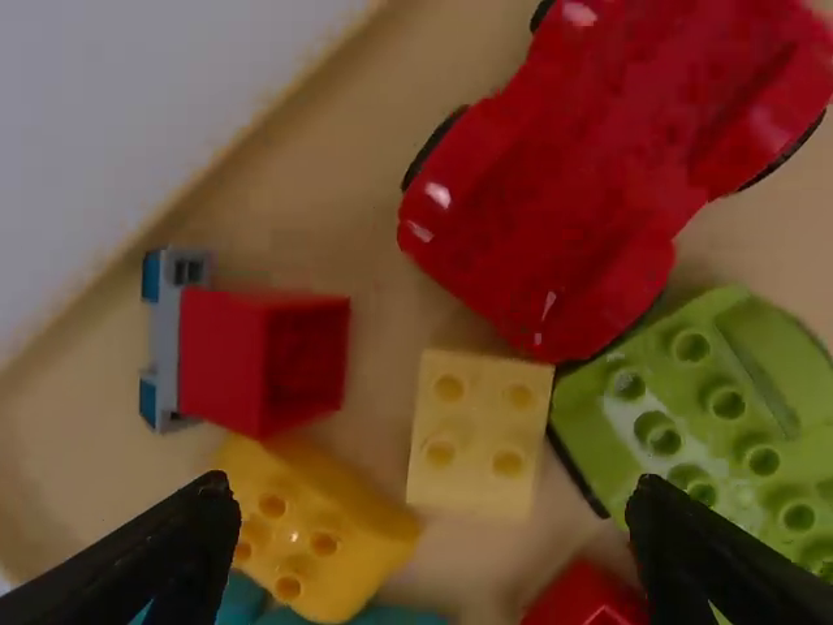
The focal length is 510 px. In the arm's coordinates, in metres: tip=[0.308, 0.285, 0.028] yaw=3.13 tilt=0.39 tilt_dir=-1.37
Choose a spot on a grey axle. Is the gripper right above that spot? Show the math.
Grey axle: pixel (168, 341)
Spot straight below the gripper: (441, 444)
Error right in the image ≈ -0.072 m
Error up in the image ≈ 0.026 m
Image right, in the arm's axes = (cos(yaw), sin(yaw)) = (cos(3.13), sin(3.13)) = (-1.000, 0.012)
Image up, in the arm's axes = (-sin(yaw), cos(yaw)) = (-0.012, -1.000)
Move = error right × image right + error up × image up = -0.072 × (-1.000, 0.012) + 0.026 × (-0.012, -1.000) = (0.072, -0.027) m
Target = tip + move = (0.308, 0.285) + (0.072, -0.027) = (0.380, 0.258) m
Length of the move = √(0.072² + (-0.027)²) = 0.077 m
Lined up (within 0.02 m)? 0.077 ≥ 0.02, so no
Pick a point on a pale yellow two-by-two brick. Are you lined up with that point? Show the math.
Pale yellow two-by-two brick: pixel (479, 432)
Spot straight below the gripper: (441, 444)
Error right in the image ≈ 0.009 m
Error up in the image ≈ 0.003 m
Image right, in the arm's axes = (cos(yaw), sin(yaw)) = (cos(3.13), sin(3.13)) = (-1.000, 0.012)
Image up, in the arm's axes = (-sin(yaw), cos(yaw)) = (-0.012, -1.000)
Move = error right × image right + error up × image up = 0.009 × (-1.000, 0.012) + 0.003 × (-0.012, -1.000) = (-0.009, -0.003) m
Target = tip + move = (0.308, 0.285) + (-0.009, -0.003) = (0.299, 0.282) m
Length of the move = √((-0.009)² + (-0.003)²) = 0.009 m
Lined up (within 0.02 m)? 0.009 < 0.02, so yes
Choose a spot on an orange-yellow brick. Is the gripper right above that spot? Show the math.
Orange-yellow brick: pixel (316, 526)
Spot straight below the gripper: (441, 444)
Error right in the image ≈ -0.034 m
Error up in the image ≈ -0.023 m
Image right, in the arm's axes = (cos(yaw), sin(yaw)) = (cos(3.13), sin(3.13)) = (-1.000, 0.012)
Image up, in the arm's axes = (-sin(yaw), cos(yaw)) = (-0.012, -1.000)
Move = error right × image right + error up × image up = -0.034 × (-1.000, 0.012) + (-0.023) × (-0.012, -1.000) = (0.034, 0.023) m
Target = tip + move = (0.308, 0.285) + (0.034, 0.023) = (0.342, 0.308) m
Length of the move = √(0.034² + 0.023²) = 0.041 m
Lined up (within 0.02 m)? 0.041 ≥ 0.02, so no
